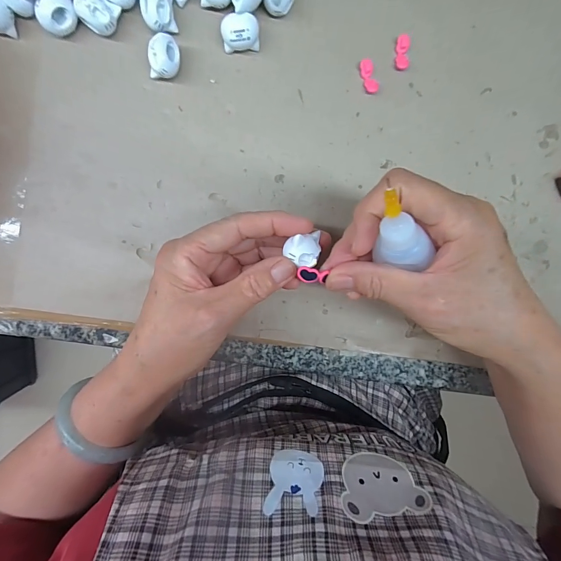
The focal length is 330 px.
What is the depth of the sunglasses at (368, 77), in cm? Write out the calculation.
Edges: (363, 59), (373, 94)
Physical size ≈ 2.7 cm
Apparent size = √((373 - 363)² + (94 - 59)²) = 36 px
Depth = focal length · physical size / apparent size = 330 · 2.7 / 36 = 24.8 cm
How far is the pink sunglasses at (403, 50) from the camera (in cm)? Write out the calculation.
Edges: (403, 33), (401, 71)
Physical size ≈ 2.7 cm
Apparent size = √((403 - 401)² + (71 - 33)²) = 38 px
Depth = focal length · physical size / apparent size = 330 · 2.7 / 38 = 23.4 cm
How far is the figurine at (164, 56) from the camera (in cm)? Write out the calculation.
Edges: (164, 32), (164, 80)
Physical size ≈ 3.3 cm
Apparent size = 80 - 32 = 48 px
Depth = focal length · physical size / apparent size = 330 · 3.3 / 48 = 22.7 cm
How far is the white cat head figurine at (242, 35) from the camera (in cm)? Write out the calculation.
Edges: (233, 12), (233, 53)
Physical size ≈ 2.8 cm
Apparent size = 53 - 12 = 41 px
Depth = focal length · physical size / apparent size = 330 · 2.8 / 41 = 22.5 cm
